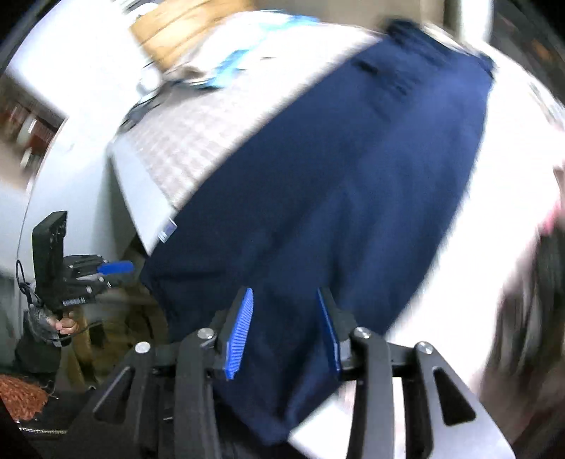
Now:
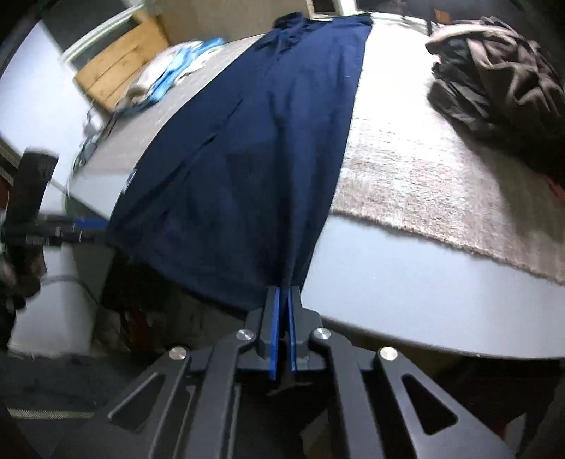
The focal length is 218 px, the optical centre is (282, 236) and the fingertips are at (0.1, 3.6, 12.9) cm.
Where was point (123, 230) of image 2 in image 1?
[160, 289]
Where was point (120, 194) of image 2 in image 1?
[158, 239]
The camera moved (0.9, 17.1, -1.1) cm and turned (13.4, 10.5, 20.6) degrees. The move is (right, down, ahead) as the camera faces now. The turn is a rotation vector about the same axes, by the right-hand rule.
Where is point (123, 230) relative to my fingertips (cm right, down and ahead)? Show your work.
Match in image 1: (160, 289)
Lens distortion: too large to triangulate
Estimated depth ≈ 19.1 cm
Right of the camera ≈ -17.3 cm
Down from the camera ≈ -0.7 cm
From the fingertips = (right, down, depth) - fingertips = (-17.3, -0.7, 19.1) - (0.1, 3.6, 12.9) = (-17.4, -4.3, 6.2) cm
Between the fingers? no
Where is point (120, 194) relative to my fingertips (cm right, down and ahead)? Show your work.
Match in image 1: (158, 239)
Lens distortion: too large to triangulate
Estimated depth ≈ 22.4 cm
Right of the camera ≈ -21.3 cm
Down from the camera ≈ -5.4 cm
From the fingertips = (right, down, depth) - fingertips = (-21.3, -5.4, 22.4) - (0.1, 3.6, 12.9) = (-21.4, -9.0, 9.5) cm
Between the fingers? no
